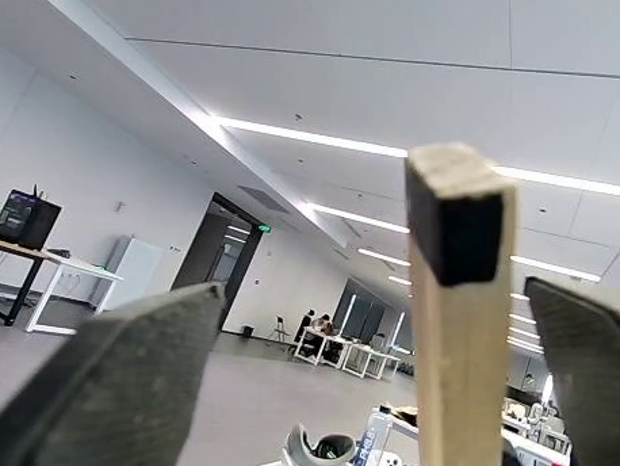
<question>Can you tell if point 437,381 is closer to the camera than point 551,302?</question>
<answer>Nope</answer>
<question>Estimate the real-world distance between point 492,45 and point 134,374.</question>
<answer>The vector from point 492,45 to point 134,374 has a length of 277.4cm.</answer>
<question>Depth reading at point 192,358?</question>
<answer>The camera's distance to point 192,358 comes out to 8.1cm.</answer>
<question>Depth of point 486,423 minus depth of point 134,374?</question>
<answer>From the viewpoint, point 486,423 is farther than point 134,374 by approximately 3.9cm.</answer>
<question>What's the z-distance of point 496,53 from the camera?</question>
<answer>From the viewpoint of this photo, point 496,53 is 241.3cm away.</answer>
